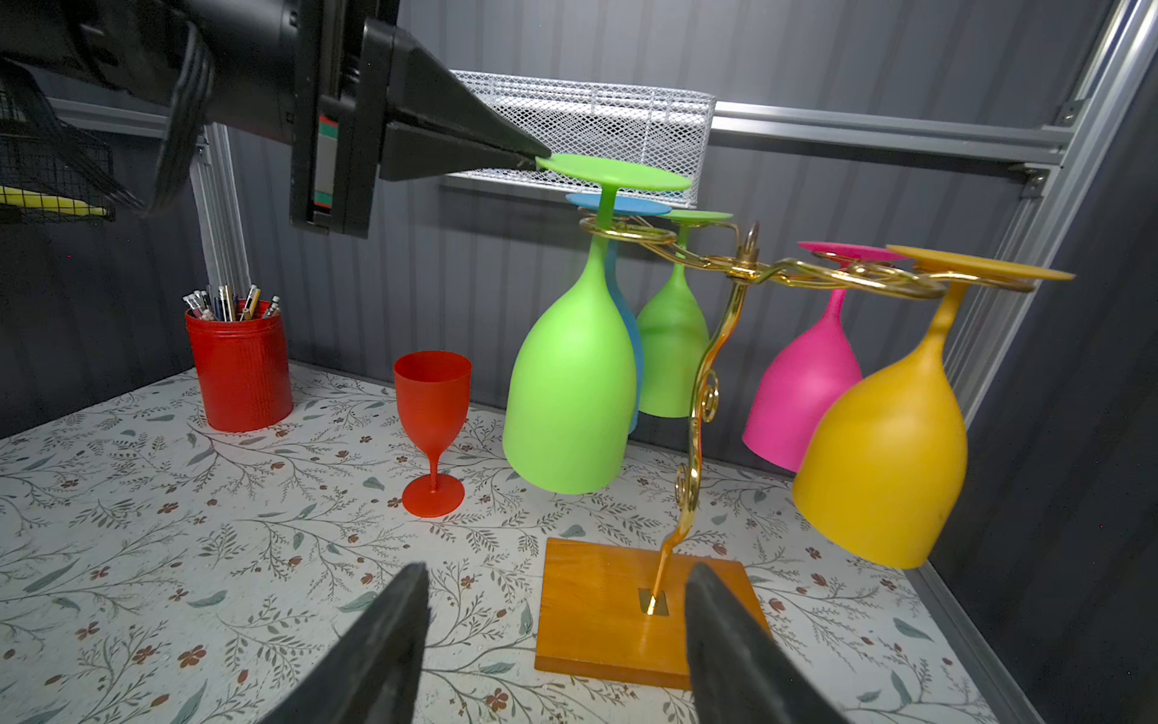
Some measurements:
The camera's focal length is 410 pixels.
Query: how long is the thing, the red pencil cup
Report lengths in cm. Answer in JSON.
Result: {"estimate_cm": 15.0}
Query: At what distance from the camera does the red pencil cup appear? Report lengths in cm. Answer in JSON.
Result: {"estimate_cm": 54.0}
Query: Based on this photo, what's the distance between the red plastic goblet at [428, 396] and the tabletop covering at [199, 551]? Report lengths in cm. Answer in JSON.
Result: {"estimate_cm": 26.6}
